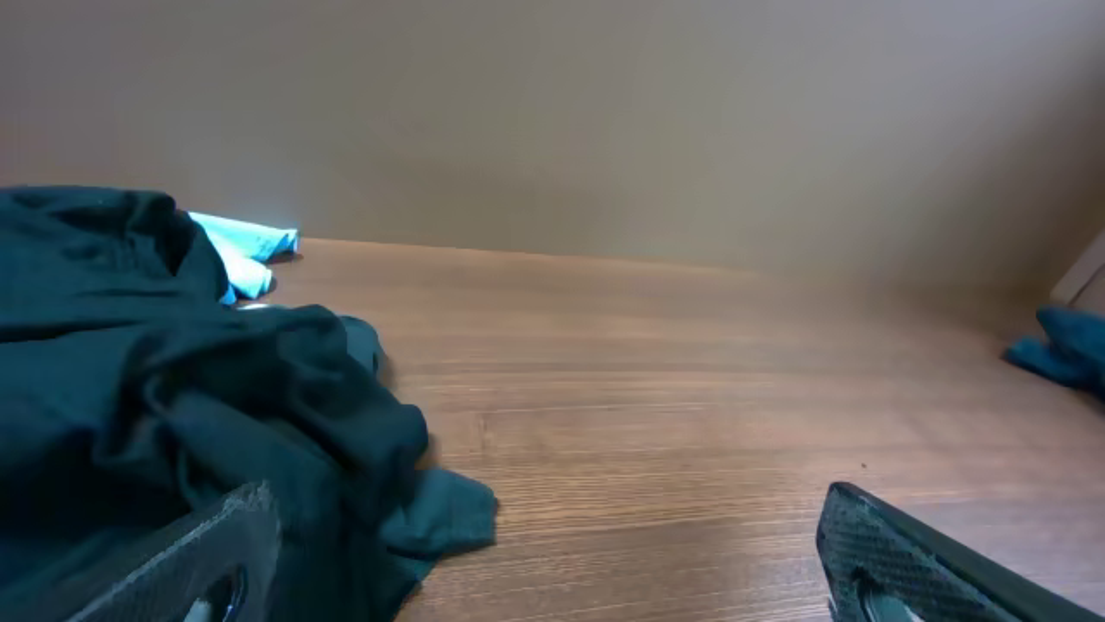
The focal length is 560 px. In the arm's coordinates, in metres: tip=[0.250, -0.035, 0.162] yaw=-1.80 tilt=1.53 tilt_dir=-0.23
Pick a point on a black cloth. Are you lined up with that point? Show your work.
Black cloth: pixel (190, 431)
Spot straight below the gripper: below the image
Gap right in the image ≈ -0.118 m
Gap up in the image ≈ 0.086 m
Image right, in the arm's axes = (cos(yaw), sin(yaw)) = (cos(-1.80), sin(-1.80)) = (-0.227, -0.974)
Image up, in the arm's axes = (-sin(yaw), cos(yaw)) = (0.974, -0.227)
Move = gap right × image right + gap up × image up = -0.118 × (-0.227, -0.974) + 0.086 × (0.974, -0.227) = (0.111, 0.095) m
Goal = tip + move = (0.250, -0.035) + (0.111, 0.095) = (0.361, 0.060) m
Distance to move = √(0.111² + 0.095²) = 0.146 m
Lined up (within 0.02 m)? 0.146 ≥ 0.02, so no
